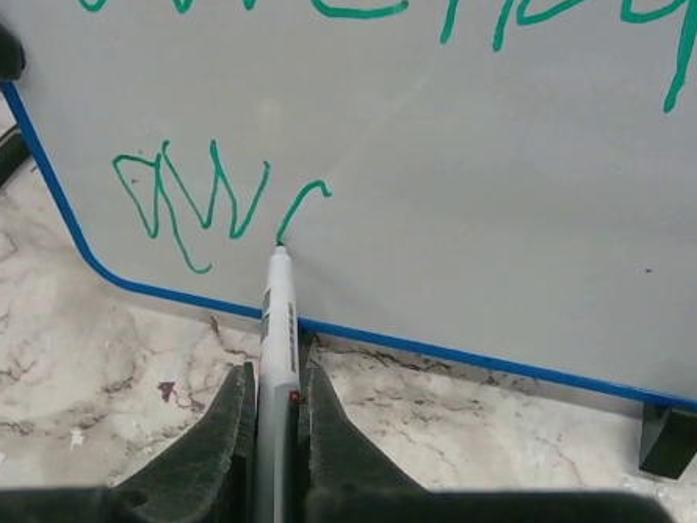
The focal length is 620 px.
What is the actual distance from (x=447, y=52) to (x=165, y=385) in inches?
7.25

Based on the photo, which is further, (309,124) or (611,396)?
(611,396)

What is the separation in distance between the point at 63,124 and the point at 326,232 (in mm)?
97

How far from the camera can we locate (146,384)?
264 mm

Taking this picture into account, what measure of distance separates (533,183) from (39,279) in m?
0.239

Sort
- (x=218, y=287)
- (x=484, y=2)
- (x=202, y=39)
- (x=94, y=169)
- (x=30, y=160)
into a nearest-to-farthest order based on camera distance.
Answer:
(x=484, y=2) → (x=202, y=39) → (x=94, y=169) → (x=218, y=287) → (x=30, y=160)

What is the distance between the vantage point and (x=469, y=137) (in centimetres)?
16.6

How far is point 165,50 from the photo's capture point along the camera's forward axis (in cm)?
17.7

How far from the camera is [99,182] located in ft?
0.727

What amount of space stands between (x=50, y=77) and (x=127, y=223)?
0.195 ft

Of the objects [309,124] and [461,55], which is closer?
[461,55]

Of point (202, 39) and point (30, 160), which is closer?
point (202, 39)

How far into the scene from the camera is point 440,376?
24.8 centimetres

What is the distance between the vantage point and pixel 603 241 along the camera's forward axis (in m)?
0.175

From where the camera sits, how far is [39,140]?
21.4cm

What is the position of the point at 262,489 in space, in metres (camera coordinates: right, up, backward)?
(-0.014, -0.037, -0.096)

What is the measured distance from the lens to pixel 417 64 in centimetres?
15.7

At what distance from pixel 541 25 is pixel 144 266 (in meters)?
0.174

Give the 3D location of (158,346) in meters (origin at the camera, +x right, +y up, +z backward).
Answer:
(-0.086, -0.038, -0.271)

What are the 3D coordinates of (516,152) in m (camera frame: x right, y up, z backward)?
(0.043, 0.028, -0.165)

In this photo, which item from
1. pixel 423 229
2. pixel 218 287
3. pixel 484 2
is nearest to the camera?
pixel 484 2

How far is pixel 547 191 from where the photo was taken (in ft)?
0.556

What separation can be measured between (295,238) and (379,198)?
3.8cm
